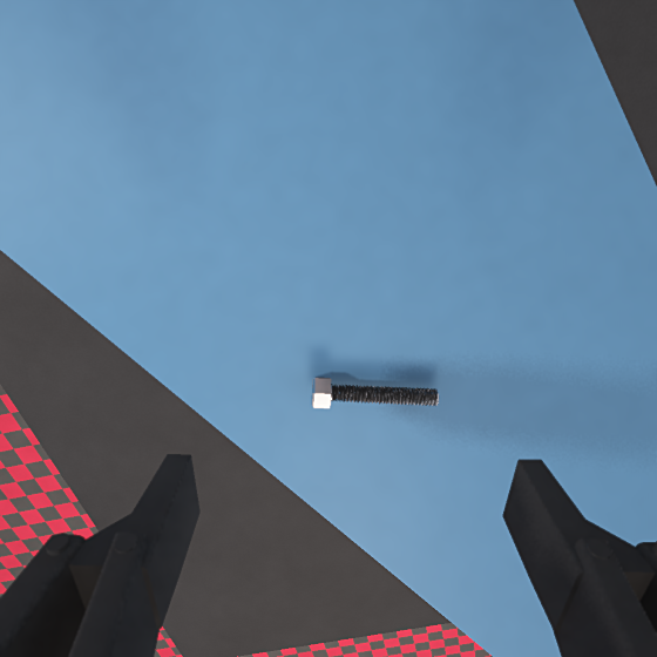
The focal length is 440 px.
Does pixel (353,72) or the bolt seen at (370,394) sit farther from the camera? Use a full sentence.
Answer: Seen from the camera, of pixel (353,72) and the bolt seen at (370,394) the further one is the bolt seen at (370,394).
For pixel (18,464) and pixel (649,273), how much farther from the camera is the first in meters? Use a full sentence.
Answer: The range offset of pixel (18,464) beyond pixel (649,273) is 0.918 meters.
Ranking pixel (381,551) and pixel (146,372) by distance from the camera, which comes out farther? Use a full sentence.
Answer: Seen from the camera, of pixel (381,551) and pixel (146,372) the further one is pixel (381,551).
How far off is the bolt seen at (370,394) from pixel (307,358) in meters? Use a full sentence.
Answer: As the crow flies, pixel (307,358) to the bolt seen at (370,394) is 0.031 meters.
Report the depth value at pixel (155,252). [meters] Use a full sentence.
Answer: In this image, the depth of pixel (155,252) is roughly 0.166 meters.
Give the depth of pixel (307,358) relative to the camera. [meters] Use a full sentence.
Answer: The camera is separated from pixel (307,358) by 0.189 meters.
